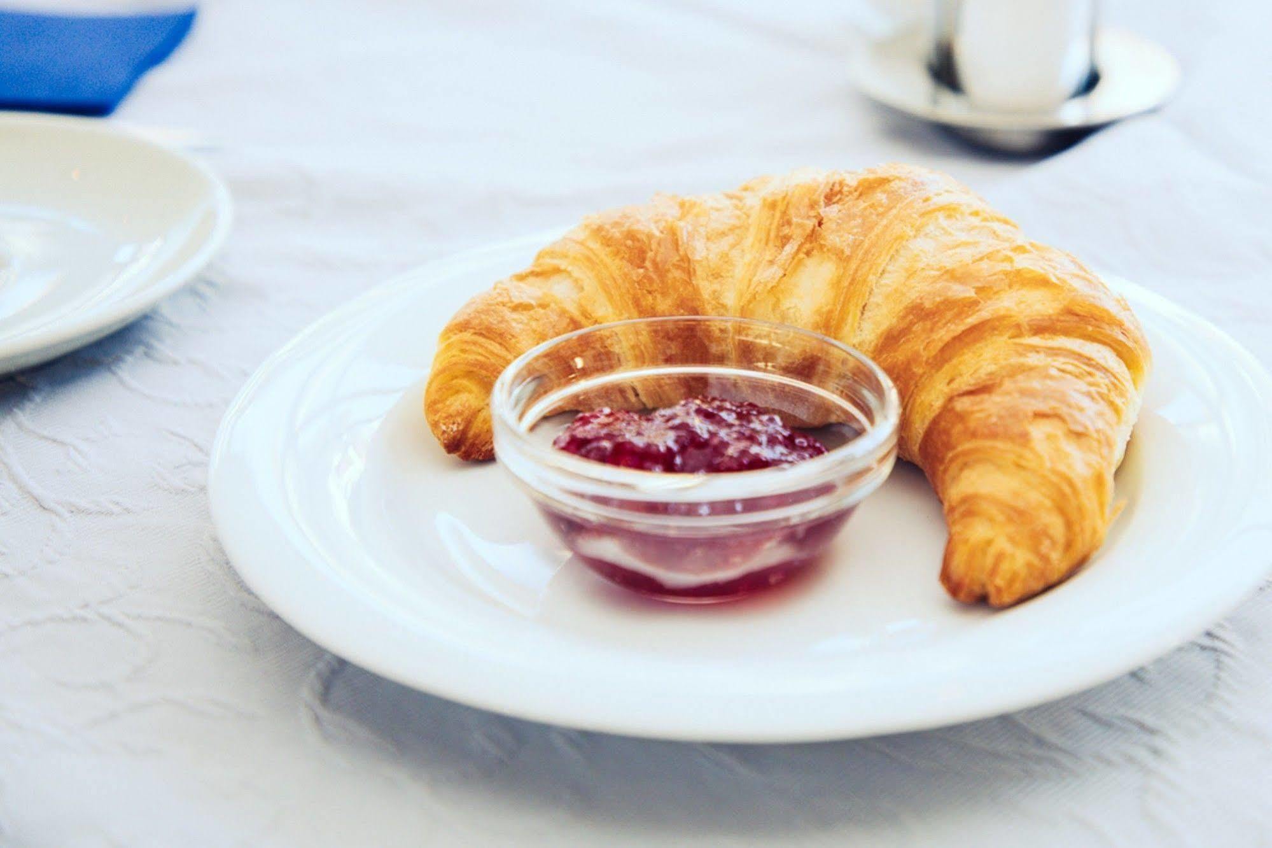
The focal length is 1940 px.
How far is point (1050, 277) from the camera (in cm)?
39.0
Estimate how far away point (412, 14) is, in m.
0.813
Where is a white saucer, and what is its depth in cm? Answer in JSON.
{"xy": [1019, 130], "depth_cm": 60.9}
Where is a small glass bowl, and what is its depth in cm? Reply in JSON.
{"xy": [697, 508], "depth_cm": 34.7}
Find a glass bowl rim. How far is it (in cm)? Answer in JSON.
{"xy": [692, 480], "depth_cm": 34.5}
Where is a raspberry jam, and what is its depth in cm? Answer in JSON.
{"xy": [695, 453], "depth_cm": 36.8}
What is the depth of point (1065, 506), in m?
0.353
